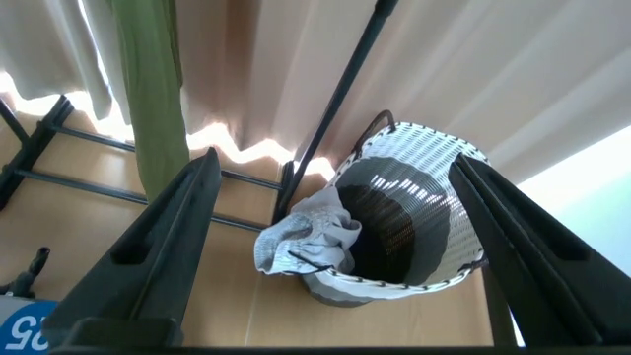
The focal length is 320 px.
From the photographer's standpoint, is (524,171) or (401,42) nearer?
(401,42)

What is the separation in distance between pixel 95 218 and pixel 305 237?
2.069 ft

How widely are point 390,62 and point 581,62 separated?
1.405 feet

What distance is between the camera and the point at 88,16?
699mm

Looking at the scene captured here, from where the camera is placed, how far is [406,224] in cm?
100.9

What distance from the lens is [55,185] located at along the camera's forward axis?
0.827m

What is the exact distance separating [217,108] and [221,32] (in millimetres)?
311

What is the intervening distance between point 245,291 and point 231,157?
427mm

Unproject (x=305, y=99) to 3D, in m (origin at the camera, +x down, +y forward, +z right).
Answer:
(-0.217, 0.880, -0.023)

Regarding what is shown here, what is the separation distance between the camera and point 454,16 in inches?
25.60

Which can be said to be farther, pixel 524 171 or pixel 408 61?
pixel 524 171

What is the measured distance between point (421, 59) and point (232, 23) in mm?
437

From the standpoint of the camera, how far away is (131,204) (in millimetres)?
865

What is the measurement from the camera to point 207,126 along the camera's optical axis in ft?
3.503

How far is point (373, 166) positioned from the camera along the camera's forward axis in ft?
3.113

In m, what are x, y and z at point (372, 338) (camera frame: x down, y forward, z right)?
(0.463, 0.928, 0.169)

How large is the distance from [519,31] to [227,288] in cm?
93.0

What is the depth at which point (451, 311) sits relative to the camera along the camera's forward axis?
1.038 m

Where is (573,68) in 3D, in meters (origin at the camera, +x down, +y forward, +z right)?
(-0.255, 0.737, 0.600)

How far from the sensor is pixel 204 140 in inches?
41.98

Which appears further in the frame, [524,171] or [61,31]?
[524,171]
